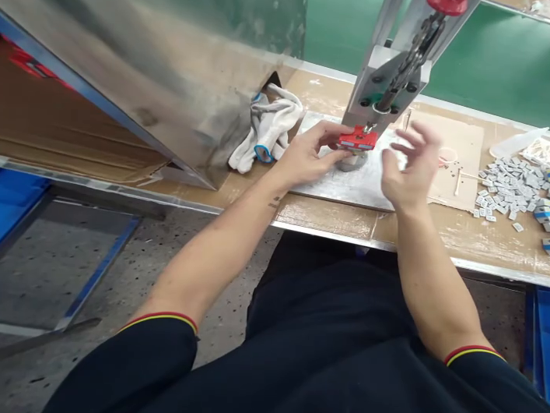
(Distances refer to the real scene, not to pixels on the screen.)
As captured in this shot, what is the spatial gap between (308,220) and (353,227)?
0.071 m

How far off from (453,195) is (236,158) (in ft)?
1.197

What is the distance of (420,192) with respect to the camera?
25.9 centimetres

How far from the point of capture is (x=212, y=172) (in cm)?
34.6

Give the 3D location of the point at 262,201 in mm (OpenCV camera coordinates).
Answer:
(-14, -9, 322)

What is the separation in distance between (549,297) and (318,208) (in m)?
0.651

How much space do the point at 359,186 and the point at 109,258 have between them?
977 millimetres

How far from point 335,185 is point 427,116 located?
0.276 meters

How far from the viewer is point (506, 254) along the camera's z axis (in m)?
0.329

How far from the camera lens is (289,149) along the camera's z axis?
311 millimetres

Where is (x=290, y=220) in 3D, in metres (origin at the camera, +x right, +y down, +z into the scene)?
(0.025, 0.028, 0.378)

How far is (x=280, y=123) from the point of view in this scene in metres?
0.352

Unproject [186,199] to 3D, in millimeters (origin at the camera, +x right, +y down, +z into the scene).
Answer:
(-120, -16, 395)

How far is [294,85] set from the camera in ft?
1.485

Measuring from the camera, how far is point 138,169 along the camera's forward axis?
0.313m

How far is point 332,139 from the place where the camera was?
0.318m

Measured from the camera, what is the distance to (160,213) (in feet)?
3.931
